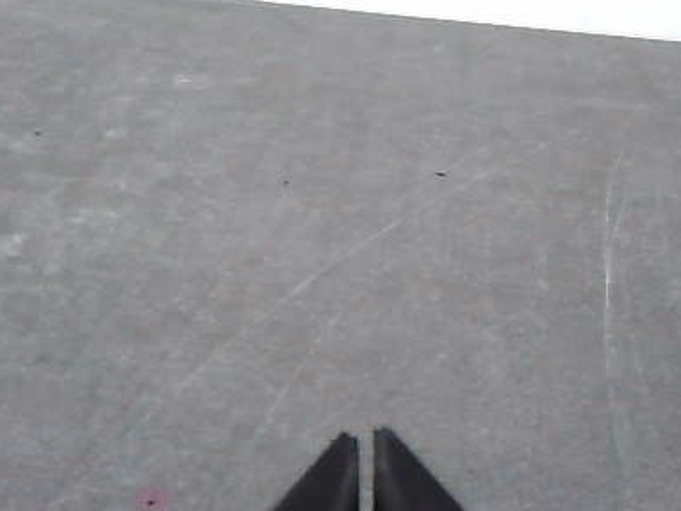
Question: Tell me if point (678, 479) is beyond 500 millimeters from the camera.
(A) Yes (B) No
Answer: B

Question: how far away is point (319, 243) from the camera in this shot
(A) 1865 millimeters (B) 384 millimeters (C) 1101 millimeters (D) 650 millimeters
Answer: B

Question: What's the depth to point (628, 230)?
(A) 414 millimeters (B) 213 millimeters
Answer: A

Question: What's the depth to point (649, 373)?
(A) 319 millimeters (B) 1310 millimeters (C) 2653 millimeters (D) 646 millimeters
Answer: A

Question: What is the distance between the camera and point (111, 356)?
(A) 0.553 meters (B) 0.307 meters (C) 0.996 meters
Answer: B

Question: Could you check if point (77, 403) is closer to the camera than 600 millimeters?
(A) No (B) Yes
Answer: B

